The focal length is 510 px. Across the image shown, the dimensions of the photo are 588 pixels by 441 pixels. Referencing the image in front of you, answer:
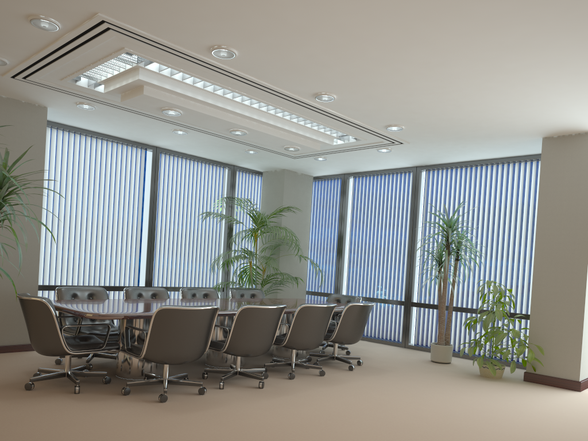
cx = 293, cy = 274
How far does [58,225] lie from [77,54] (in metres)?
3.30

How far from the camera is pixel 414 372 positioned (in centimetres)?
643

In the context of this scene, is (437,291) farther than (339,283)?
No

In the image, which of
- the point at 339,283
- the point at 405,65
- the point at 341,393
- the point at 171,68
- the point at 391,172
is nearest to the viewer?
the point at 405,65

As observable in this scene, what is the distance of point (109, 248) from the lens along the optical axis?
25.6 feet

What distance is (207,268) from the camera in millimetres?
9148

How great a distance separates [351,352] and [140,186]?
13.9ft

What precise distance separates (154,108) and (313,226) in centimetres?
518

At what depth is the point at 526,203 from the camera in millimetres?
7312

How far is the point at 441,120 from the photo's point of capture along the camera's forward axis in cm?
586

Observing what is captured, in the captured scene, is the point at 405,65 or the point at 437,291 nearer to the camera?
the point at 405,65

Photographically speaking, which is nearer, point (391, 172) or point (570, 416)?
point (570, 416)

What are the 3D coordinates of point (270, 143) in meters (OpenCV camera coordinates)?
(-0.31, -1.73, 6.68)

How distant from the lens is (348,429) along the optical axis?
4009 mm

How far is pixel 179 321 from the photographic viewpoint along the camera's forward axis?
4.40m

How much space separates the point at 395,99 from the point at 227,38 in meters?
1.96

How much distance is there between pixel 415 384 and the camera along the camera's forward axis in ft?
18.9

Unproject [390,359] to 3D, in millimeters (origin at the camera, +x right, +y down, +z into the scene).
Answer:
(1392, 1227, 7328)

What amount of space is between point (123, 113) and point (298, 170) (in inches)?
151

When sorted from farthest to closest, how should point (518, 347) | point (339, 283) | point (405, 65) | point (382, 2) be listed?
1. point (339, 283)
2. point (518, 347)
3. point (405, 65)
4. point (382, 2)

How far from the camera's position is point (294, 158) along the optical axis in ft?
27.3

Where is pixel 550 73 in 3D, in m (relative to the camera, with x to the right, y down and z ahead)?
(2.19, -1.72, 4.33)

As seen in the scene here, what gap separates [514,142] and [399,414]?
4.08 meters
